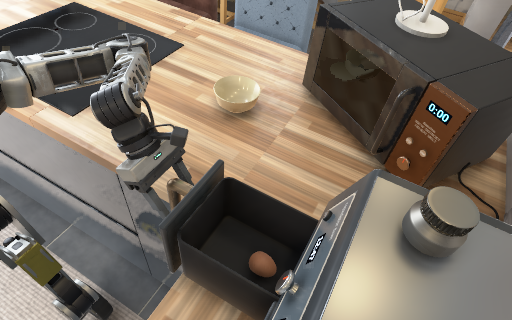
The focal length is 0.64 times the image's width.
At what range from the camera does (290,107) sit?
107.4cm

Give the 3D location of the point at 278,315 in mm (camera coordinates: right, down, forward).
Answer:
(28, 194, 411)

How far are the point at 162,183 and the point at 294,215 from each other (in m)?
0.371

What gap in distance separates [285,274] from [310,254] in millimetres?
55

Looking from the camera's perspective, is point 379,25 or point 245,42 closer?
point 379,25

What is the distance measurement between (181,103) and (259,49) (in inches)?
17.67

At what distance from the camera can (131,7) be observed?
1.455 m

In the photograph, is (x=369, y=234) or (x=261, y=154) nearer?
(x=369, y=234)

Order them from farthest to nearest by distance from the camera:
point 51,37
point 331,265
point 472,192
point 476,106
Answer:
point 51,37
point 472,192
point 476,106
point 331,265

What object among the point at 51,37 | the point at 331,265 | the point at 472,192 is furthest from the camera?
the point at 51,37

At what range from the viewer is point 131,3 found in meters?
1.482

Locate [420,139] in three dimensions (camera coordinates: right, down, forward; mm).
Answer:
(387, -48, 778)

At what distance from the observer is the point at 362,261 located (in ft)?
1.224

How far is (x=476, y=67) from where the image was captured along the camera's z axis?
0.778m

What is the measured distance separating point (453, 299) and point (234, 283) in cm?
31.0

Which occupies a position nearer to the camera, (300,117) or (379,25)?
(379,25)

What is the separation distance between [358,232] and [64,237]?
66.92 inches

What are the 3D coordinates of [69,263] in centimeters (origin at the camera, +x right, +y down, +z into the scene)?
(-89.2, 49.5, 158.0)

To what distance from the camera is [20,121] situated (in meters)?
1.040

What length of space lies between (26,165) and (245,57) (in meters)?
1.006

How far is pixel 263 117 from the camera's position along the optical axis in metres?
1.028

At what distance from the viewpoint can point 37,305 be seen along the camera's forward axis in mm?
1439

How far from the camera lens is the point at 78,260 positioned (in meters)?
1.594
